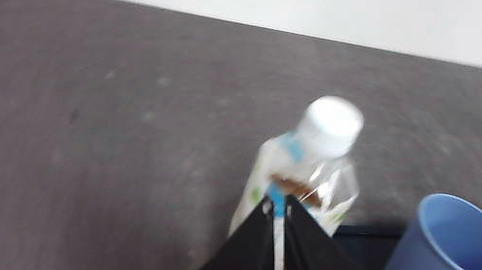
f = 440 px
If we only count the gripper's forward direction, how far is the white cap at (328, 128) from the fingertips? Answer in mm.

About 105 mm.

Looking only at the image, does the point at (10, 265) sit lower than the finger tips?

Yes.

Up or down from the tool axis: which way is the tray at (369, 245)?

Down.

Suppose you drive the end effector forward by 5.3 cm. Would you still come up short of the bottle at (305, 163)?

Yes.

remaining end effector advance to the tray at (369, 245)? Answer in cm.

About 27.2 cm.

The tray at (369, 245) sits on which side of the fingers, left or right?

Right.

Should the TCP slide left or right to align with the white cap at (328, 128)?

Right.

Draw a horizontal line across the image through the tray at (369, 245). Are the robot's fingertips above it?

Yes.

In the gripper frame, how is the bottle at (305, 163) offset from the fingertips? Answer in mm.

13 mm to the right / 45 mm down / 110 mm forward.

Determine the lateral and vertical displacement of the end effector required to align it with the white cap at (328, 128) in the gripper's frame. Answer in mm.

25 mm to the right / 21 mm down.

